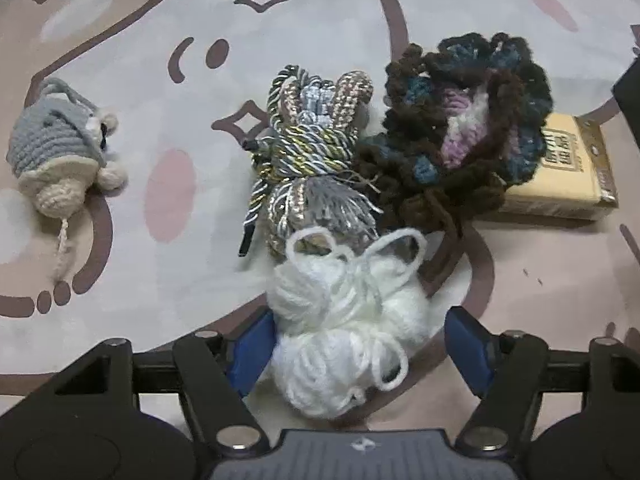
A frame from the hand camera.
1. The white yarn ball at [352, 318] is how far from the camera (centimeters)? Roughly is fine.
13 cm
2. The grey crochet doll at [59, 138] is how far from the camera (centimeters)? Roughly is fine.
16 cm
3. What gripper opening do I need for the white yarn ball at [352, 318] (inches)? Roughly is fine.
2 in
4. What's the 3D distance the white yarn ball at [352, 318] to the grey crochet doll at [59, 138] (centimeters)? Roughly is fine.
16 cm
